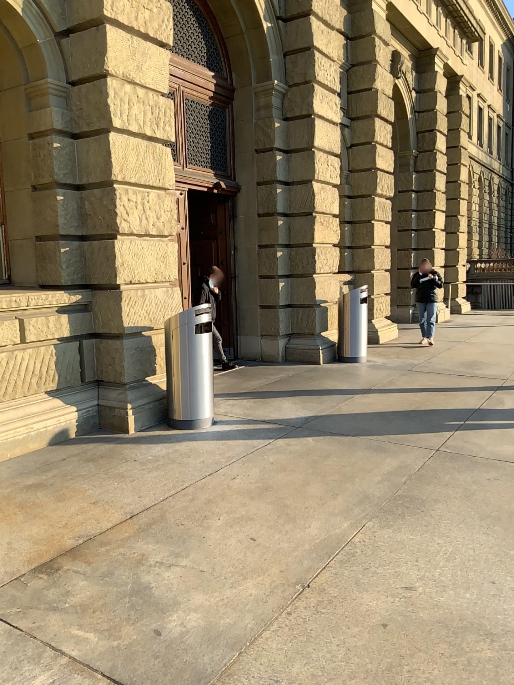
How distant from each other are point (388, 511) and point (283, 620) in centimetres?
136

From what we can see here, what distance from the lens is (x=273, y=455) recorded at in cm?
492

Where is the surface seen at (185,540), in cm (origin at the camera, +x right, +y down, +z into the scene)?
(-43, 125, 344)

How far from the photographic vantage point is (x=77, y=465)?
15.2ft

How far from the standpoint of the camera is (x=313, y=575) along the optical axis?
3037 millimetres

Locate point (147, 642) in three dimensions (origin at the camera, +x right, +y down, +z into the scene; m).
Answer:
(-0.49, 1.37, 2.54)

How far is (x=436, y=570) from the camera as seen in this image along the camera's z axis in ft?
10.0

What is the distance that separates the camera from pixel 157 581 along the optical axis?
3.02m

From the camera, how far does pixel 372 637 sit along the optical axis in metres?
2.55

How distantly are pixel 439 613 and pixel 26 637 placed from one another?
75.7 inches

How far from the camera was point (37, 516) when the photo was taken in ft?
12.2

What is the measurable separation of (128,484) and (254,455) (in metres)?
1.14

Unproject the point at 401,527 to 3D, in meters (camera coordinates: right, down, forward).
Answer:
(0.91, 1.20, 3.55)

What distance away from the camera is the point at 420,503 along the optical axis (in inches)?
153

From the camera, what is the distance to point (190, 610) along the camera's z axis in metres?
2.76
